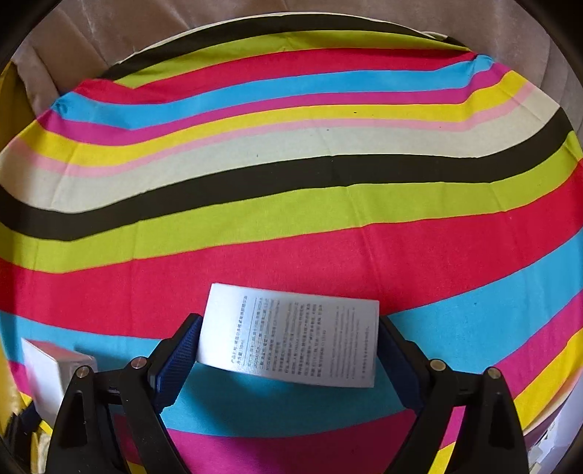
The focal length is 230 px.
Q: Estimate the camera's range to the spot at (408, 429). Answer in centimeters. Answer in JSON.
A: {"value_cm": 8.6}
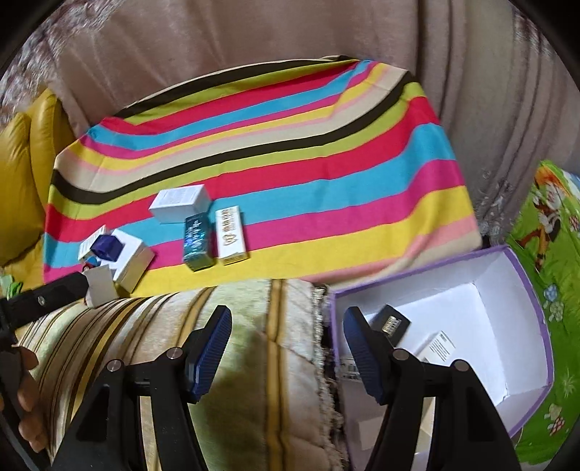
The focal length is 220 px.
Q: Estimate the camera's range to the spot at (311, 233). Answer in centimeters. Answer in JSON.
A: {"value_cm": 26.6}
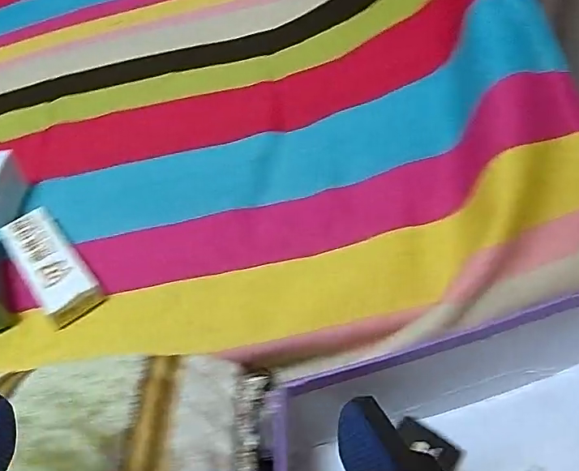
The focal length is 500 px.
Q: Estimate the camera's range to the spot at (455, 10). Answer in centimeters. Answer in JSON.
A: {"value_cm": 32.3}
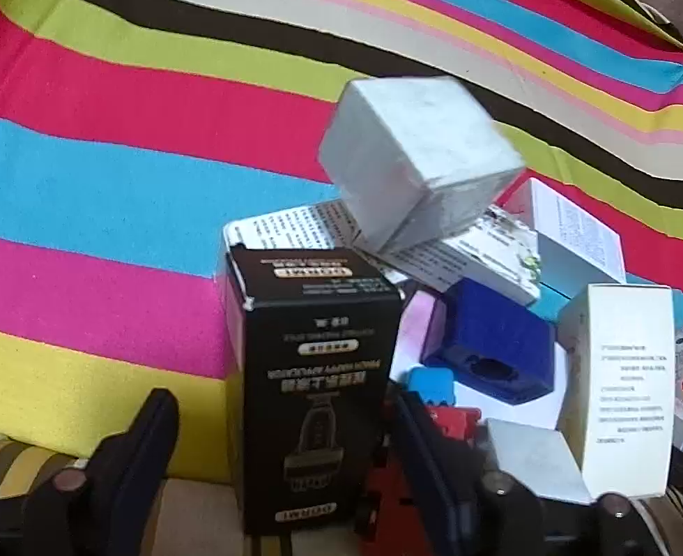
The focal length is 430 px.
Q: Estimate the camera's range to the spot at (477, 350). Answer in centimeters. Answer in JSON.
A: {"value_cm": 13.7}
